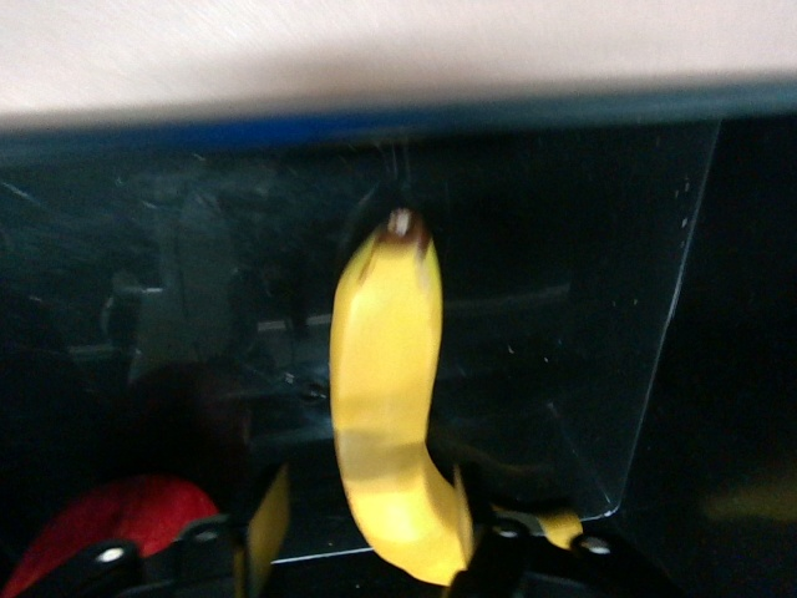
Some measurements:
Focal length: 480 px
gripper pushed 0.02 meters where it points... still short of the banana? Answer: no
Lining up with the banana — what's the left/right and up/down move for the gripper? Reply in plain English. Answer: Adjust 0.005 meters right and 0.028 meters up.
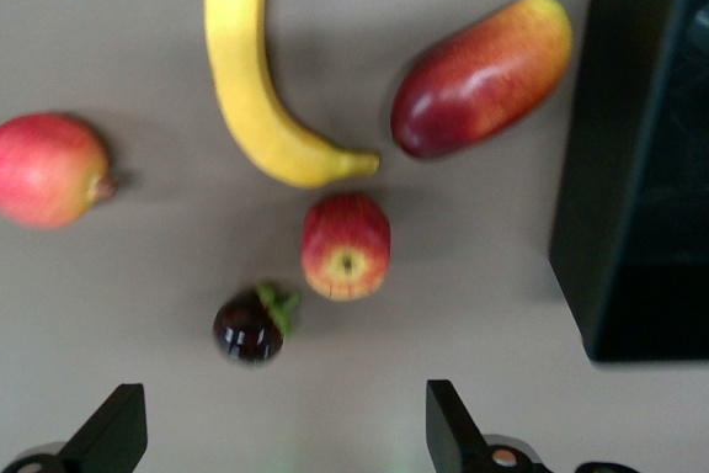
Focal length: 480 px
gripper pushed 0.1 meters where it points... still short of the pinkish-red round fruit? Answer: yes
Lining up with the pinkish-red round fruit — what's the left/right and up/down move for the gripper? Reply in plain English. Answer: Adjust 0.167 meters left and 0.077 meters up.
